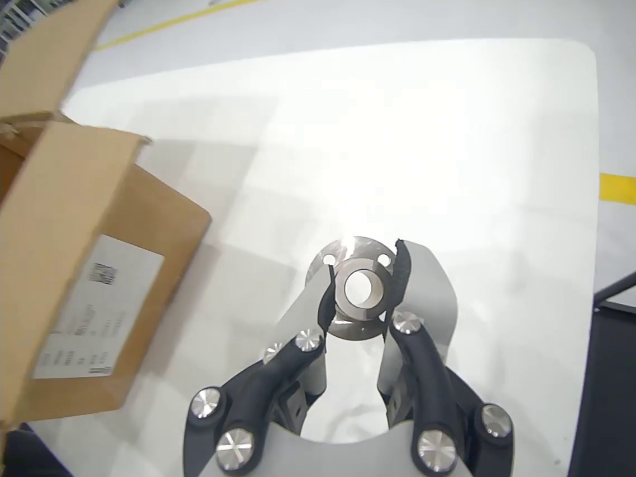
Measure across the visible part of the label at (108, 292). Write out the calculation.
Real span ≈ 12.6 cm
Edges: (68, 378), (131, 244)
Span in the image = √((131 - 68)² + (378 - 244)²) = 148 px
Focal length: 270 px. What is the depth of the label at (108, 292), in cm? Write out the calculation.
Depth = focal length × real span / span in the image = 270 × 12.6 / 148 = 23.0 cm
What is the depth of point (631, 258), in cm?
70.4
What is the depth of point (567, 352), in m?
0.185
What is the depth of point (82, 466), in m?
0.267
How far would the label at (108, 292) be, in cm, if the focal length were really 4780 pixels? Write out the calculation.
Depth = focal length × real span / span in the image = 4780 × 12.6 / 148 = 406.9 cm
